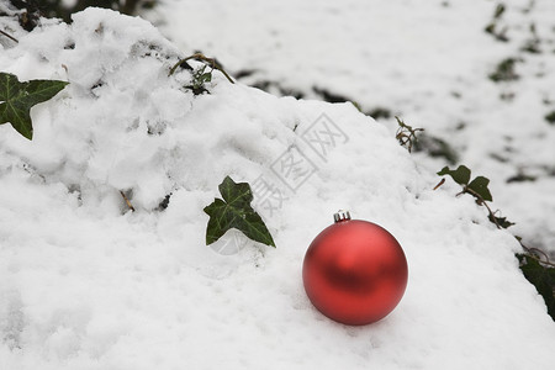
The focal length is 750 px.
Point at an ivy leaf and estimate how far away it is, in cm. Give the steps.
Position in the image: (236, 213)
Opposite edges: (218, 186), (271, 246)
Size in pixels = √((271 - 218)² + (246 - 186)²) = 80 px
Real size ≈ 5.8 cm
Distance from the camera = focal length × real size / size in pixels = 750 × 5.8 / 80 = 54.4 cm
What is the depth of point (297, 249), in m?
0.562
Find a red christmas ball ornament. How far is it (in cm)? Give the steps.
Position in the image: (354, 271)
Opposite edges: (334, 215), (373, 321)
Size in pixels = √((373 - 334)² + (321 - 215)²) = 113 px
Real size ≈ 7.5 cm
Distance from the camera = focal length × real size / size in pixels = 750 × 7.5 / 113 = 49.8 cm
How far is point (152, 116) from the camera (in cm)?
59.0
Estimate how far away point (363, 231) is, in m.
0.510
